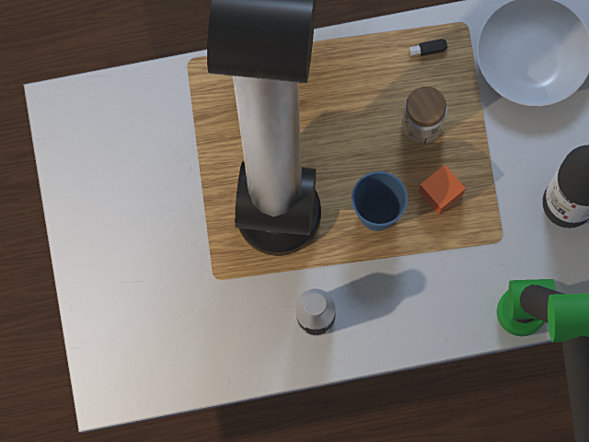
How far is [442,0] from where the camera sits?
2874mm

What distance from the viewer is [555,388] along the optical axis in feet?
8.919

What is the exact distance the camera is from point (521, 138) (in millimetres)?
2192

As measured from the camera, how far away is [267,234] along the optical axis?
213.6cm

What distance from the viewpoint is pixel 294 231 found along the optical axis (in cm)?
205.1

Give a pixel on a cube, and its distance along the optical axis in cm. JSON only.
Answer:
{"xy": [442, 190], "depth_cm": 213.2}

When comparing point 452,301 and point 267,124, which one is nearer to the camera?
point 267,124

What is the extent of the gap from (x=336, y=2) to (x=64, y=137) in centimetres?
84.4

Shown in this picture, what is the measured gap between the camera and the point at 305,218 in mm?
2027

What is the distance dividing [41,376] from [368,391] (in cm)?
60.0

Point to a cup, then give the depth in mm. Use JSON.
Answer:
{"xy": [379, 200], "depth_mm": 2174}

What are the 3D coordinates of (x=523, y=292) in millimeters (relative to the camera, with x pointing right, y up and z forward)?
(303, -94, 1980)

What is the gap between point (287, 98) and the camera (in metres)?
1.653

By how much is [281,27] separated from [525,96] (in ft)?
2.521

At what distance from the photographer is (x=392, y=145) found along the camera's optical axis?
7.198 feet

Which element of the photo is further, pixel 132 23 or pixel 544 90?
pixel 132 23

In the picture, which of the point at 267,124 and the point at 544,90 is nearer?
the point at 267,124

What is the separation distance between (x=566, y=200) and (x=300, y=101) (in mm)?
430

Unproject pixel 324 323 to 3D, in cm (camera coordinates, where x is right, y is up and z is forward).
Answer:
(4.1, -14.1, 205.0)
